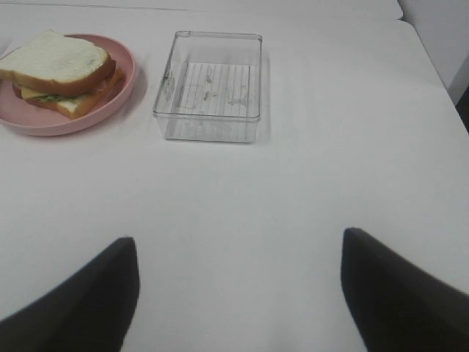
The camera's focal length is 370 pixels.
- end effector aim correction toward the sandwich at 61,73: Left 216 mm, up 9 mm.
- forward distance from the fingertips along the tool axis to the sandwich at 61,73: 391 mm.
